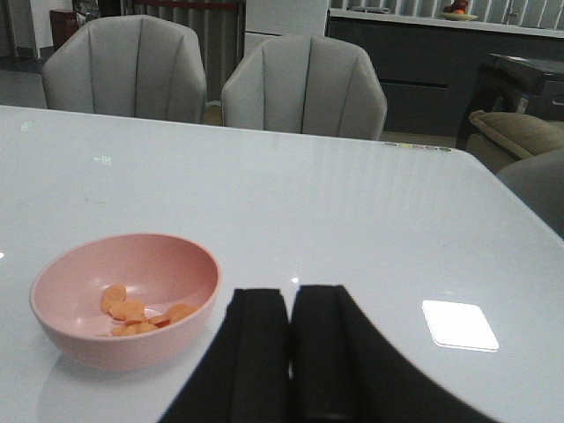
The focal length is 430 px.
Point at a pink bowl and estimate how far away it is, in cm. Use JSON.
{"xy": [165, 270], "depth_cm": 39.4}
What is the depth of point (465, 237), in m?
0.566
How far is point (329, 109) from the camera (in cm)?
128.7
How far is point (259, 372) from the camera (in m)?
0.082
